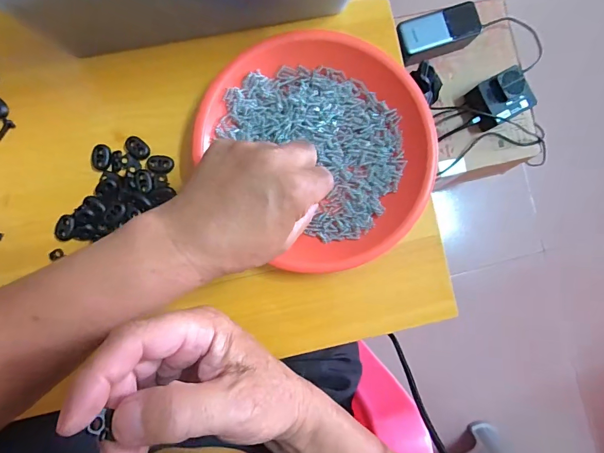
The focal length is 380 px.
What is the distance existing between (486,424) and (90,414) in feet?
2.897

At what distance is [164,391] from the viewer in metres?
0.178

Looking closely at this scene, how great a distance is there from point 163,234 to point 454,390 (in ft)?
2.982

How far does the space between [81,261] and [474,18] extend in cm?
65.2

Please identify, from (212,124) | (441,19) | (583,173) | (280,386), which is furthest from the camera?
(583,173)

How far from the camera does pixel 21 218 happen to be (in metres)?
0.319

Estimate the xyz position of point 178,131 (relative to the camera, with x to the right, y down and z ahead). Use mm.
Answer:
(-107, -83, 328)

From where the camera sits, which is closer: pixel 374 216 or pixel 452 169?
pixel 374 216

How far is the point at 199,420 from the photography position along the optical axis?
0.572ft

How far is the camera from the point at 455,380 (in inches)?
36.13

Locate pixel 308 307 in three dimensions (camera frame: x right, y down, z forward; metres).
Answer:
(0.005, 0.072, 0.336)

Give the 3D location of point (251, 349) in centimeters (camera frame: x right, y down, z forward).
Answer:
(-2.9, 6.9, 21.5)

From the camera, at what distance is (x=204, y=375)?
20.4 centimetres

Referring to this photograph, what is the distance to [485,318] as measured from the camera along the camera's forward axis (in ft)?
2.839

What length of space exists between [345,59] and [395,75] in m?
0.045

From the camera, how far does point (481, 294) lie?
0.867 meters

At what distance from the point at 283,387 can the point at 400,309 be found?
6.20 inches

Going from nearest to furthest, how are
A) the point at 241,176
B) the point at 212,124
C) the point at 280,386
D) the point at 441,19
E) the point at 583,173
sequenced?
the point at 280,386 < the point at 241,176 < the point at 212,124 < the point at 441,19 < the point at 583,173

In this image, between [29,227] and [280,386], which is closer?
[280,386]

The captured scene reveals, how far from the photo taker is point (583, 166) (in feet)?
5.493

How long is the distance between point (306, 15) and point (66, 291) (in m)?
0.295

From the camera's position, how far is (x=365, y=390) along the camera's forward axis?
0.395 meters

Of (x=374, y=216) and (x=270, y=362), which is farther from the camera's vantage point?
(x=374, y=216)
